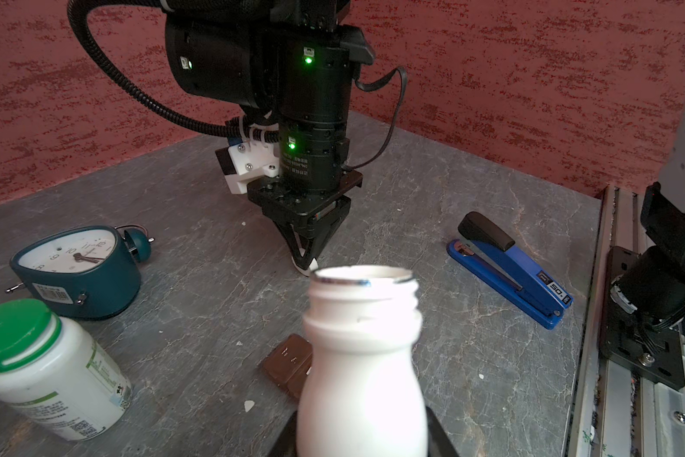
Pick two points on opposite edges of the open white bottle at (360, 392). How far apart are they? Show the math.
True span ≈ 2.9 cm
Edge pixels: (302, 392), (421, 392)
Span in the image = 421 - 302 = 119 px
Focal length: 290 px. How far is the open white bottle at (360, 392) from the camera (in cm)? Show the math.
Depth = focal length * true span / span in the image = 290 * 2.9 / 119 = 7.1 cm
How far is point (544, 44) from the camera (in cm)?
52.2
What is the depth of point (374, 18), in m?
0.666
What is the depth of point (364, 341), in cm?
6.2
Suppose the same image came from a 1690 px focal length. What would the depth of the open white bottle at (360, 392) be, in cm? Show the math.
Depth = focal length * true span / span in the image = 1690 * 2.9 / 119 = 41.2 cm
